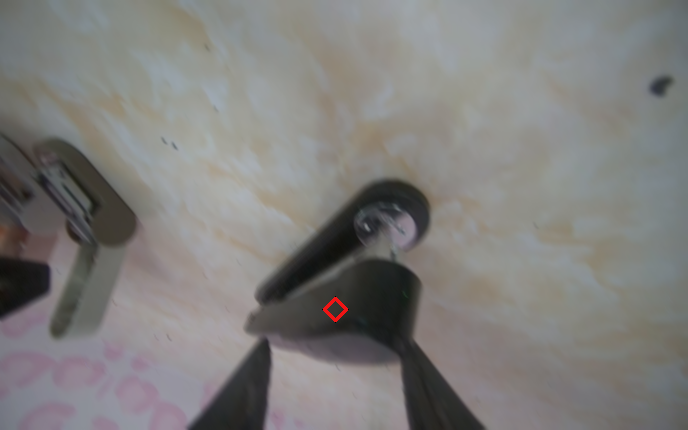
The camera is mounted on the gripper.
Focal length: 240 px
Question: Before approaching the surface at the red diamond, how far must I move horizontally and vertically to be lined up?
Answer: 0.1 cm right; 2.5 cm up

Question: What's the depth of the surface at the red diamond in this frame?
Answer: 8.1 cm

